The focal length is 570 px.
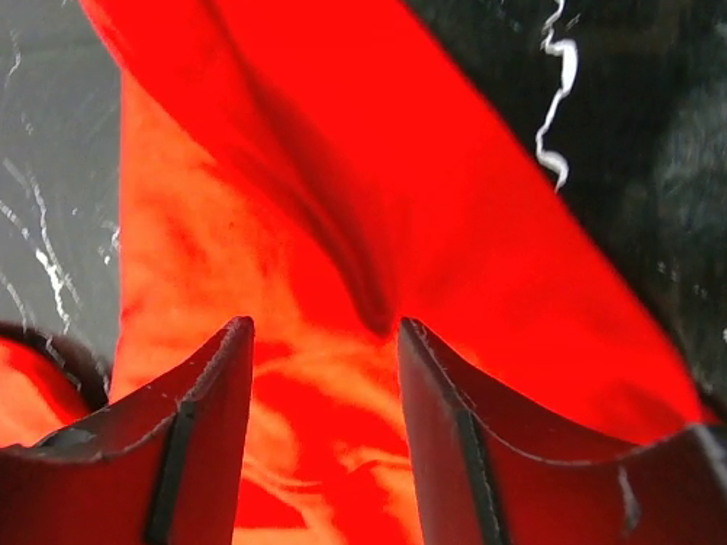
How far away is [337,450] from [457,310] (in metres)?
0.06

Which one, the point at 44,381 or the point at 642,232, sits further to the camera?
the point at 44,381

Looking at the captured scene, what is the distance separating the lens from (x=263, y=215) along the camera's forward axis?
0.497 ft

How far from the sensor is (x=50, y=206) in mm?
186

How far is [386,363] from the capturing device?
0.537 ft

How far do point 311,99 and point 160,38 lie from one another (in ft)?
0.13

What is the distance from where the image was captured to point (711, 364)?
0.449 ft

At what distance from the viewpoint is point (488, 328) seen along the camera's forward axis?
0.487 feet

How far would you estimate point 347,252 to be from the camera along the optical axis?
0.486 ft

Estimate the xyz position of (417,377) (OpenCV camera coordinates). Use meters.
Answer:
(0.011, 0.022, 0.122)

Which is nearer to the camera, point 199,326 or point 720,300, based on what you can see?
point 720,300

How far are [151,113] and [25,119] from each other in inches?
2.24

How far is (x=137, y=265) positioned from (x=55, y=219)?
44mm

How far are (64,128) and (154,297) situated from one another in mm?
60

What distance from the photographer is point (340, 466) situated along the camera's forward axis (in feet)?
0.59

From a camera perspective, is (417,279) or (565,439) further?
(417,279)

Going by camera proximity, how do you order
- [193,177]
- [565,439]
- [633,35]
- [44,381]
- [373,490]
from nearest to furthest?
1. [565,439]
2. [633,35]
3. [193,177]
4. [373,490]
5. [44,381]

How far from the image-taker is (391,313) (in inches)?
6.11

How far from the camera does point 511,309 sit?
0.14 metres

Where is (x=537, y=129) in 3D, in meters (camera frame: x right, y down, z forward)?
(0.038, -0.031, 0.126)

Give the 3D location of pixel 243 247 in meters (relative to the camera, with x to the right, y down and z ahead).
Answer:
(-0.034, -0.007, 0.159)

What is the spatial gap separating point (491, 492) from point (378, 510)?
0.13 metres

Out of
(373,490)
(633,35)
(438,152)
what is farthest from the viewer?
(373,490)
